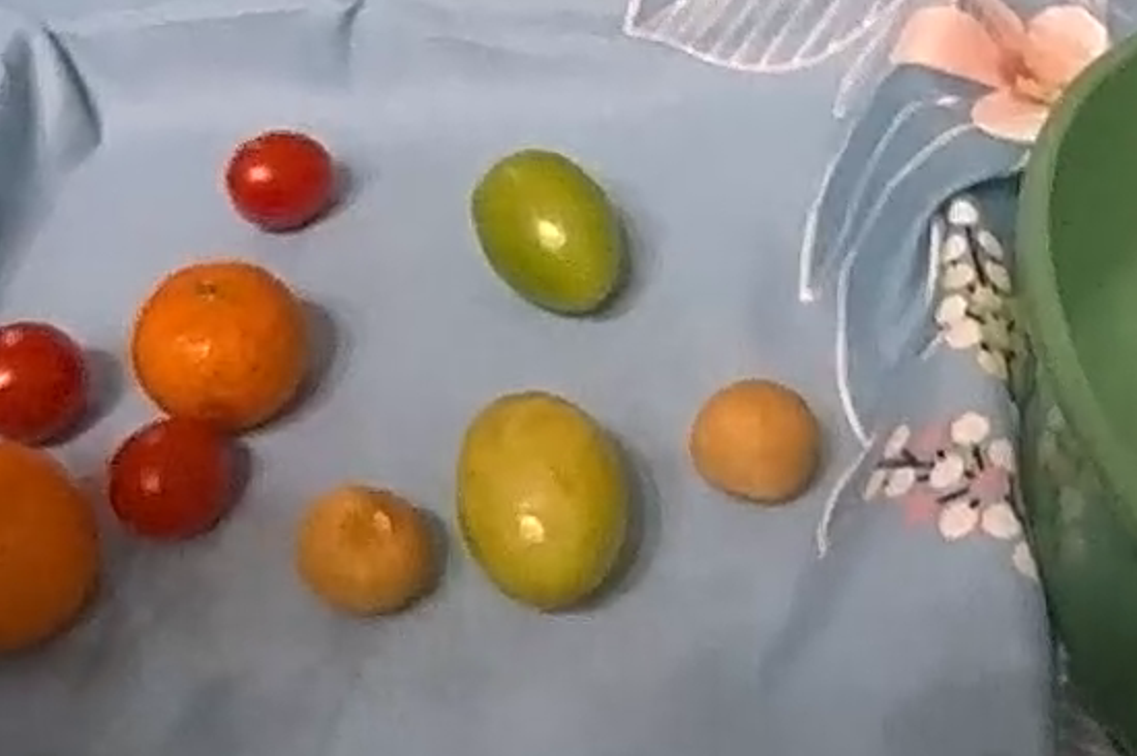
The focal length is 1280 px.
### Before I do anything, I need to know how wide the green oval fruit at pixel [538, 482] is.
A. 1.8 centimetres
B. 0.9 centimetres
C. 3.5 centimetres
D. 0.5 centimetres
C

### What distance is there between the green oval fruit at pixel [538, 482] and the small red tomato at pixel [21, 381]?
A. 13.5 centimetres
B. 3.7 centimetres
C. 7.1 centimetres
A

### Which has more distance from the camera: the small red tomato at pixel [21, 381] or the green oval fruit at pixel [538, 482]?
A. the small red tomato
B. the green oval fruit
A

